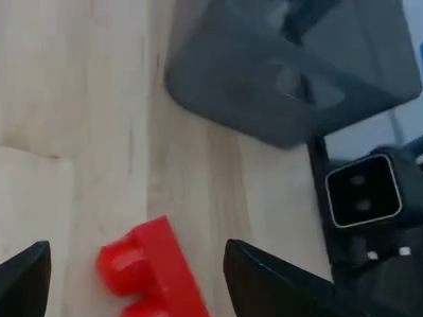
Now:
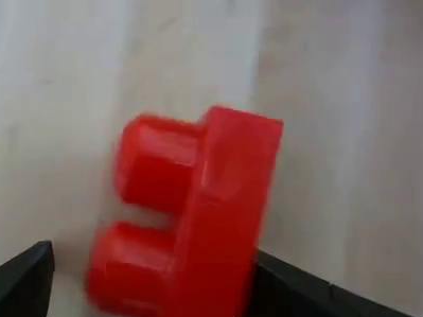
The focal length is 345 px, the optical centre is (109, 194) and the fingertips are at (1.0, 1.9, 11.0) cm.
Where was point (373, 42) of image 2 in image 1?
[206, 189]
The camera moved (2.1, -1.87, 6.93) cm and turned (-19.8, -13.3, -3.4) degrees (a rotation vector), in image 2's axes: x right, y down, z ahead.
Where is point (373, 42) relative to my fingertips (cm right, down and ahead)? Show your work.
Same point in image 1: (206, 189)
Lens distortion: too large to triangulate
Depth by eye ≈ 12.1 cm
Right of the camera ≈ 9.4 cm
Down from the camera ≈ -5.4 cm
From the fingertips = (right, down, depth) - fingertips = (9.4, -5.4, 12.1) - (1.0, 1.9, 11.0) = (8.4, -7.3, 1.1) cm
Between the fingers? no
